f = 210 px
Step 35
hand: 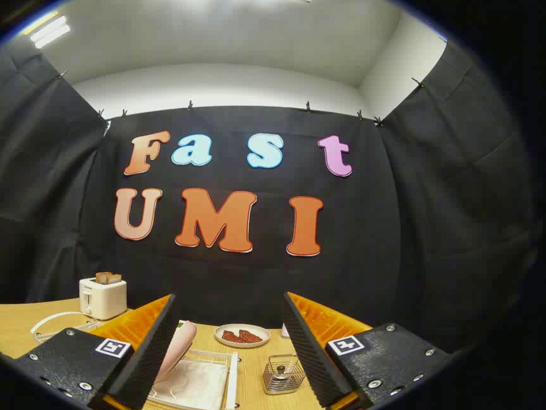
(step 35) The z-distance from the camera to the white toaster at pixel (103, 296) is 44 cm.
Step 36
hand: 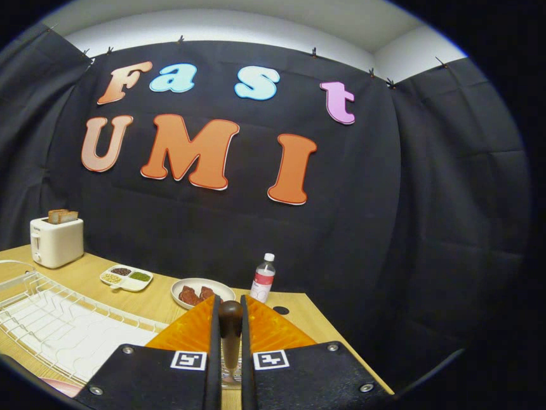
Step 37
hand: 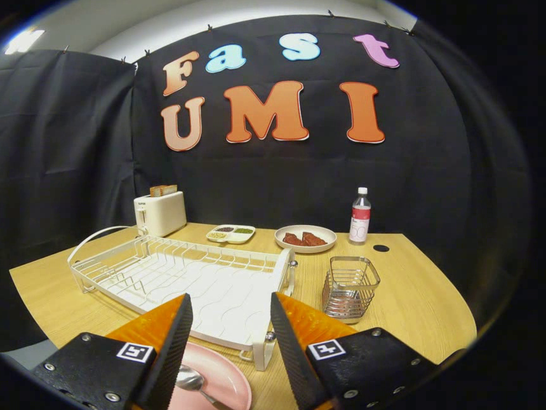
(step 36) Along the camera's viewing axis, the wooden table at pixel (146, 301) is 42 cm out.
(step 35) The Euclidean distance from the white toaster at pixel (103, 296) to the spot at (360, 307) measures 103 cm.
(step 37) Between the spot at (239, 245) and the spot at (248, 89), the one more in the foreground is the spot at (239, 245).
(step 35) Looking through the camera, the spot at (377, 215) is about 97 cm away.
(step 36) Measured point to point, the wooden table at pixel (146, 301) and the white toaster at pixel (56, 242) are 35 cm apart.
